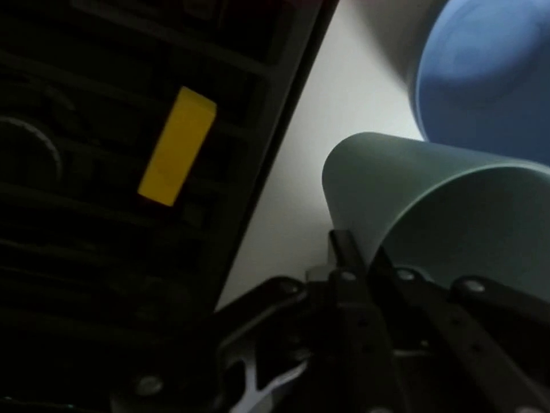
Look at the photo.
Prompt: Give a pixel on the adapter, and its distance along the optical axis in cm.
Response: No adapter in view, so I can't say.

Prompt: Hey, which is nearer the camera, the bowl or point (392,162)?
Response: point (392,162)

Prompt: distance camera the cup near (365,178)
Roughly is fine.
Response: 18 cm

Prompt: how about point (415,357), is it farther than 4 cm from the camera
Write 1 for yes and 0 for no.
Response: 1

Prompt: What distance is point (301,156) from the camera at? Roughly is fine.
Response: 38 cm

